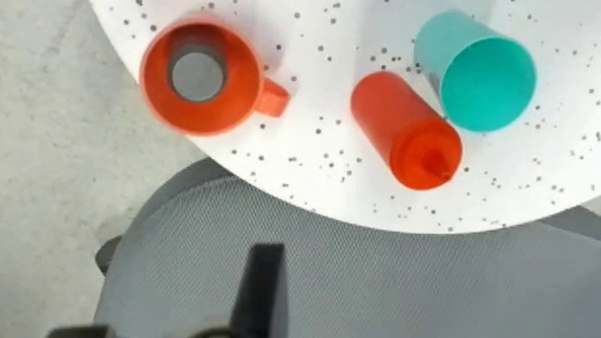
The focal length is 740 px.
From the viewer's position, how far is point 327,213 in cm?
43.7

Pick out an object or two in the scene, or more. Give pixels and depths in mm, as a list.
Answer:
- teal cup [487, 85]: 342 mm

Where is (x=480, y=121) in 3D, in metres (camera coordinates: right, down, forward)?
(0.085, -0.022, 0.346)

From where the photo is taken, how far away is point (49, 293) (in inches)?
43.08

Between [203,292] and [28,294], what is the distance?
61.7 centimetres

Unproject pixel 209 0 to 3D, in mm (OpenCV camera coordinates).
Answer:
(-44, -84, 377)

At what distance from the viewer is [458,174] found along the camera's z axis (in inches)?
17.01

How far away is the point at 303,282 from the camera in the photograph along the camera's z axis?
0.570 meters

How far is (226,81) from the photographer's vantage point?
33.9cm

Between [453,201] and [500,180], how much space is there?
0.031 m

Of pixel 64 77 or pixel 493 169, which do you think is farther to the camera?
pixel 64 77

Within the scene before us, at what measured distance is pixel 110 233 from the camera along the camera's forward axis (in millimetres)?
1061

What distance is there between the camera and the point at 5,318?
3.621 ft

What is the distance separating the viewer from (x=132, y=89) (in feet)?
3.180

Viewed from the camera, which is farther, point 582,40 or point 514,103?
point 582,40

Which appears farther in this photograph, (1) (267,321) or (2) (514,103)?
(2) (514,103)

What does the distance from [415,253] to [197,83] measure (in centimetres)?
28.7

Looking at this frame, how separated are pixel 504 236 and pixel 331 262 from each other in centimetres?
13.7
